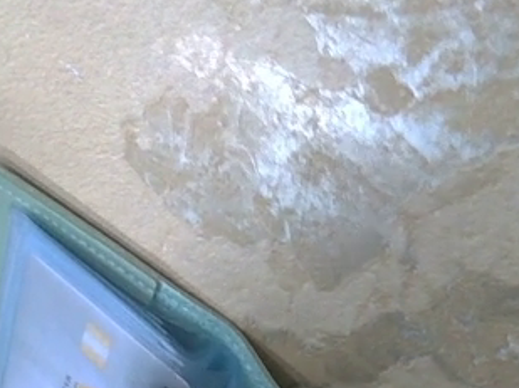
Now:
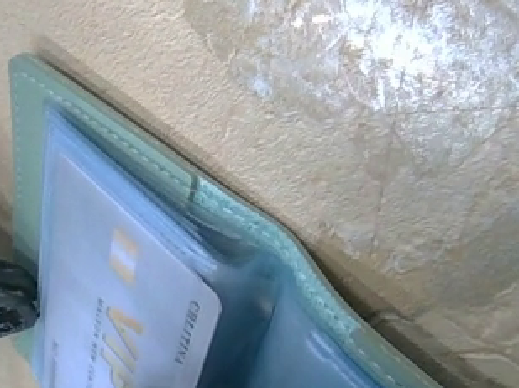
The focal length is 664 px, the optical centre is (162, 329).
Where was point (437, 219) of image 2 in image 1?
[333, 320]
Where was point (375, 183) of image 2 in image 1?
[286, 293]
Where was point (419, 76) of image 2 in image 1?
[314, 222]
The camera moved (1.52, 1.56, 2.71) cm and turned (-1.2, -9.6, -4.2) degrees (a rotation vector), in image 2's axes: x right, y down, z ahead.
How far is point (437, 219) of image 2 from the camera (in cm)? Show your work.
In image 1: (333, 320)
Lens distortion: small
Corrected for the turn = (333, 320) rotated by (1.2, 9.6, 4.2) degrees = (459, 323)
Disparity in y = 323 − 219 = 104 px
Pixels from centre = 323 − 329 = -6 px
Depth = (focal length × move down − pixels from centre × move ahead) ÷ disparity = (664 × 1.56 − (-6) × 2.71) ÷ 104 = (1035.84 − (-16.26)) ÷ 104 = 1052.1 ÷ 104 = 10.1 cm
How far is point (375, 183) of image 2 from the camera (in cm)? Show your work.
In image 1: (286, 293)
Lens distortion: small
Corrected for the turn = (286, 293) rotated by (1.2, 9.6, 4.2) degrees = (409, 291)
Disparity in y = 291 − 183 = 108 px
Pixels from centre = 291 − 329 = -38 px
Depth = (focal length × move down − pixels from centre × move ahead) ÷ disparity = (664 × 1.56 − (-38) × 2.71) ÷ 108 = (1035.84 − (-102.98)) ÷ 108 = 1138.82 ÷ 108 = 10.5 cm
